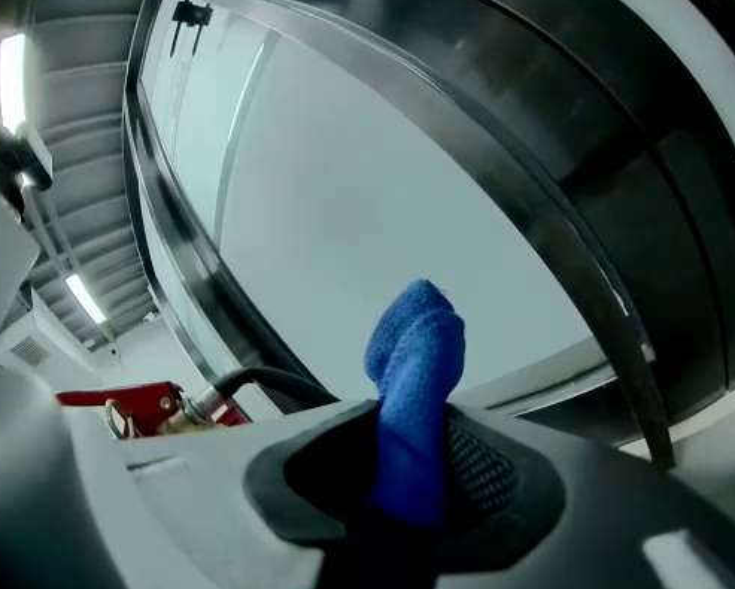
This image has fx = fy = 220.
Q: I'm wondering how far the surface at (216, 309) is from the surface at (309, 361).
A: The straight-line distance between the surface at (309, 361) and the surface at (216, 309) is 33.6 centimetres.
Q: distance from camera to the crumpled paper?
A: I don't see a crumpled paper.
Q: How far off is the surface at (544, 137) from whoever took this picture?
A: Along the camera's viewing axis, the surface at (544, 137) is 13.0 centimetres out.
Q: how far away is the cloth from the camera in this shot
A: Seen from the camera, the cloth lies at a depth of 8.6 centimetres.
